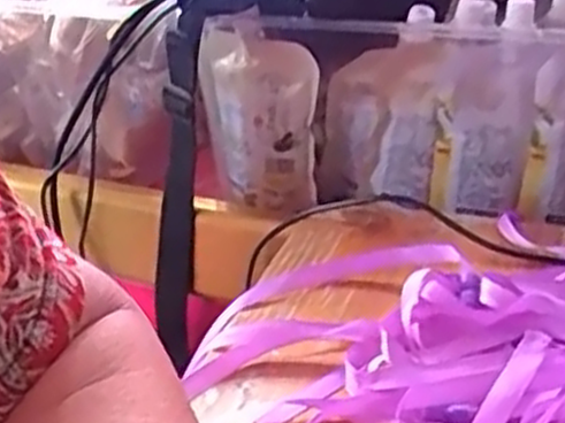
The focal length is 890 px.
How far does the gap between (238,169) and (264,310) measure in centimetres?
21.2

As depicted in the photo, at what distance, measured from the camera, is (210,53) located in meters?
0.602

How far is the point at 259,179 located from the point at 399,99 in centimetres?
11.2

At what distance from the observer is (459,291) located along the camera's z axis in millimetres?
403

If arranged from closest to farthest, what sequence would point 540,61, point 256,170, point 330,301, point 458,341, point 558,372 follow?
point 558,372 < point 458,341 < point 330,301 < point 540,61 < point 256,170

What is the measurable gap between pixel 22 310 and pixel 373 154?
0.381 meters

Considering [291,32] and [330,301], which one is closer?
[330,301]

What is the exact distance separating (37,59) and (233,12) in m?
0.215

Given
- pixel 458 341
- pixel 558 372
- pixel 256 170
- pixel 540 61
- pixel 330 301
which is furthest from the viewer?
pixel 256 170

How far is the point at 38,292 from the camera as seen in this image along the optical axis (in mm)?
259

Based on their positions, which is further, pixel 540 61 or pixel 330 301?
pixel 540 61

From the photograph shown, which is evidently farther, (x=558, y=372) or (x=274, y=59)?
(x=274, y=59)

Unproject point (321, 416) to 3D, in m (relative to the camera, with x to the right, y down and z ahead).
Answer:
(0.015, 0.080, 0.349)

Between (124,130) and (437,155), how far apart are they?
0.748 feet

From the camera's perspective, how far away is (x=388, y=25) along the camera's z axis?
0.550 meters

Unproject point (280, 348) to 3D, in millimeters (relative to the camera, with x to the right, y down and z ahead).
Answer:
(-1, 60, 392)

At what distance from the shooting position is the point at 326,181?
2.075 feet

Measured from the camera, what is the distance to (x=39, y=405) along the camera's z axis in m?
0.251

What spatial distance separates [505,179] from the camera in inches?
22.70

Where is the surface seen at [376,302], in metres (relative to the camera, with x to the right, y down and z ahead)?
(0.045, 0.044, 0.435)

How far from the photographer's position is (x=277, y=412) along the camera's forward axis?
0.358 meters

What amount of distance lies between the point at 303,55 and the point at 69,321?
0.341 m

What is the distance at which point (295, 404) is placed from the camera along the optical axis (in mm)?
357
